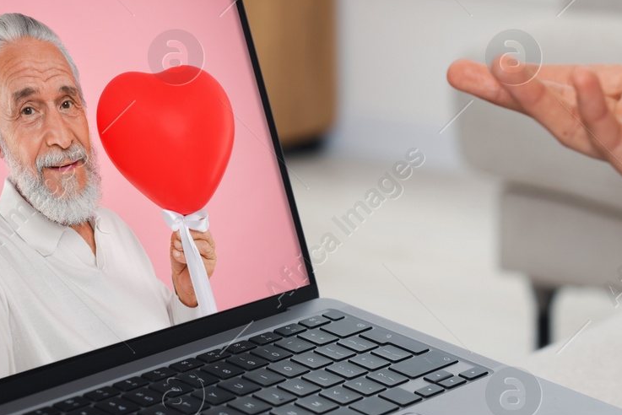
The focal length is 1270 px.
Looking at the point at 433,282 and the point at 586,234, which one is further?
the point at 433,282

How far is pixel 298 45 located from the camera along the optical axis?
8.49 ft

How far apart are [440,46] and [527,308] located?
75cm

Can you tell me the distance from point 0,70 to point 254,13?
180 centimetres

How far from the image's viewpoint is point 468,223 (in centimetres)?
237

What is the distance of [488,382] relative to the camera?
0.72 meters

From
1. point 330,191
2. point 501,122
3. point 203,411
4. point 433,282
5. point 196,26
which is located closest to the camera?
point 203,411

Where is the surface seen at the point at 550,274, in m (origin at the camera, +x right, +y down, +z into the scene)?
(0.31, 0.09, 1.63)

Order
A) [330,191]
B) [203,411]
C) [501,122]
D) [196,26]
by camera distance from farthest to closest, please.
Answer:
[330,191], [501,122], [196,26], [203,411]

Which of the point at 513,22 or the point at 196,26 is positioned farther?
the point at 513,22

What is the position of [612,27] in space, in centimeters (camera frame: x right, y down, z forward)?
(35, -21, 148)

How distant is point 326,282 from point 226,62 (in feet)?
4.24

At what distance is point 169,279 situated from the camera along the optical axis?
74 cm

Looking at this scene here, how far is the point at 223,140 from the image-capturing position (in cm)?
78

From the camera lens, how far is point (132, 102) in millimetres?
757

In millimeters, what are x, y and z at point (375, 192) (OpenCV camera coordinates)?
(126, -29, 2481)

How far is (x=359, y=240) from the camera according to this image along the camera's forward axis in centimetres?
228

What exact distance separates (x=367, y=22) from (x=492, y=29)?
0.31 meters

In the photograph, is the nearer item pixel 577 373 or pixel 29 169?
pixel 29 169

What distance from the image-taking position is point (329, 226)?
90.9 inches

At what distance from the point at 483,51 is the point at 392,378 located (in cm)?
93

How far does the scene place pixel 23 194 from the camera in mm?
705

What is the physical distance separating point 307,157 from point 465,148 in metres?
1.14
